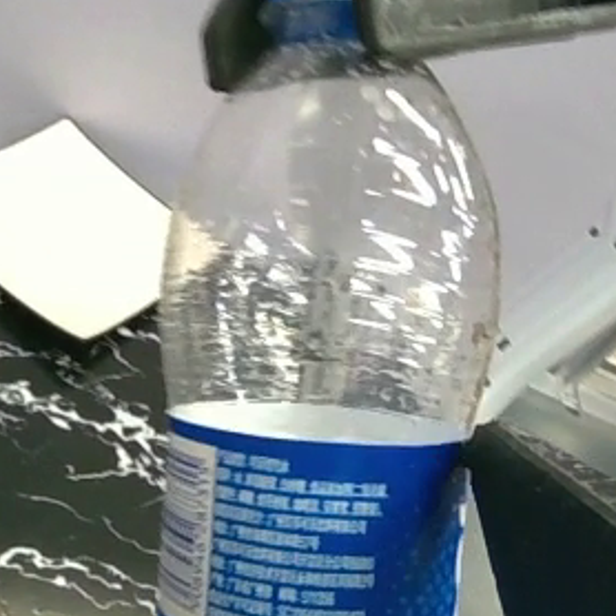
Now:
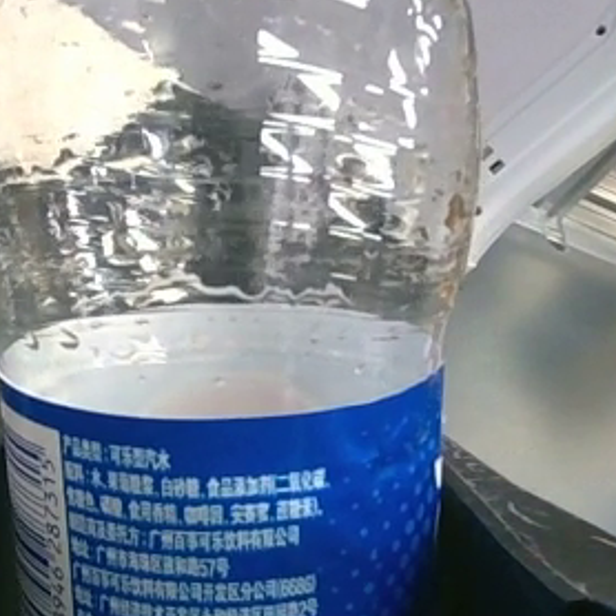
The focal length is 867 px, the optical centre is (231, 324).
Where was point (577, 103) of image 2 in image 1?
[574, 291]
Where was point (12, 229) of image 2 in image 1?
moved
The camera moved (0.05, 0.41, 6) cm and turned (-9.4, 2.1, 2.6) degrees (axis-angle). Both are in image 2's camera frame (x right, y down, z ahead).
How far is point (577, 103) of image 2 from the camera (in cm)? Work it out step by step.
Match in image 1: (574, 291)
Lens distortion: small
Corrected for the turn = (574, 291) rotated by (9.4, -2.1, -2.6) degrees = (539, 133)
Shift in x = 539 - 577 = -38 px
Pixels from centre = 539 - 231 = 308 px
Depth = (focal length * move right - pixels from centre * move ahead) / shift = (867 * 0.05 - 308 * 6) / (-38) = (43.35 - 1848) / (-38) = -1804.65 / (-38) = 47.5 cm
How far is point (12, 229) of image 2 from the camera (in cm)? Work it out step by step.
Match in image 1: it moved, so can't triangulate
Depth: about 10.0 cm
